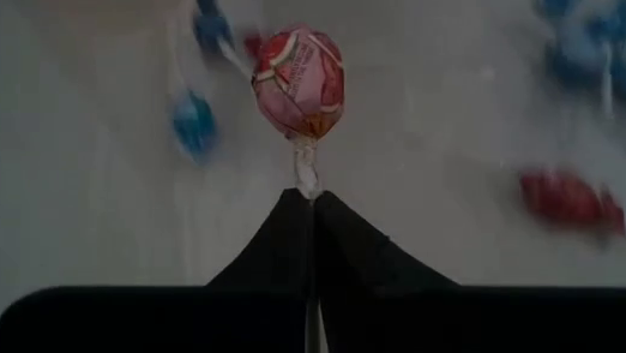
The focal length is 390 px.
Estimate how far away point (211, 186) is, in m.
0.178
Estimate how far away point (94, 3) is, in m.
0.257
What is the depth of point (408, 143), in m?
0.183
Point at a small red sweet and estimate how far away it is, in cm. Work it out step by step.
Pixel: (561, 198)
Opposite edges: (569, 225), (578, 176)
Span in the image = sqrt((578 - 569)^2 + (225 - 176)^2) = 50 px
Actual span: about 1.9 cm
Distance = focal length * actual span / span in the image = 390 * 1.9 / 50 = 14.8 cm
